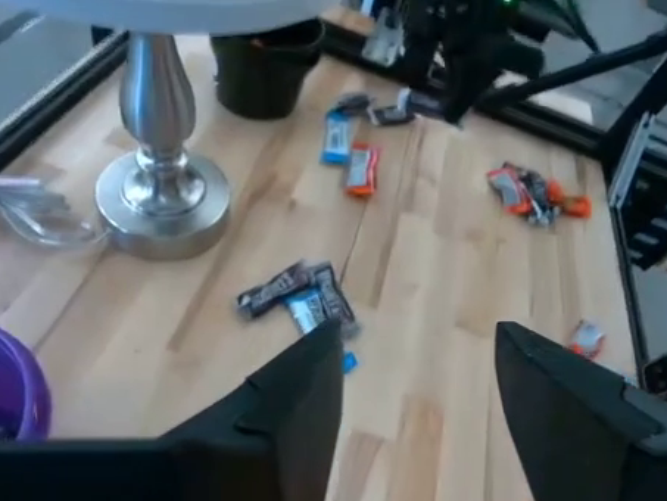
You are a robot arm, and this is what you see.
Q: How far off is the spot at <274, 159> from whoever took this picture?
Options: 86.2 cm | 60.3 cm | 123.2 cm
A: 60.3 cm
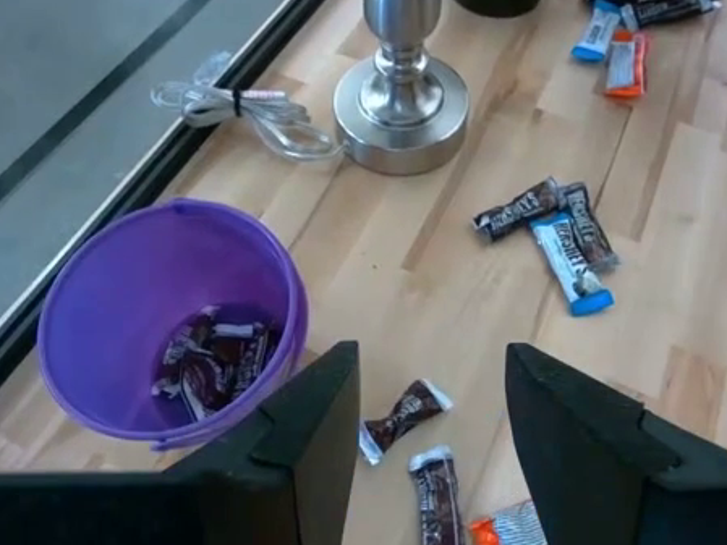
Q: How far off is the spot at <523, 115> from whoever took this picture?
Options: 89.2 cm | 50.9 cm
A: 50.9 cm
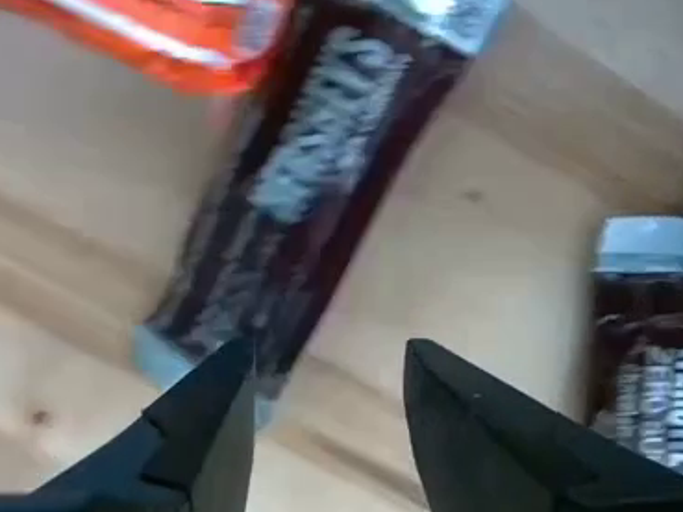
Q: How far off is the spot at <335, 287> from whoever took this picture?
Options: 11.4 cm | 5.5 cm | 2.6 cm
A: 11.4 cm
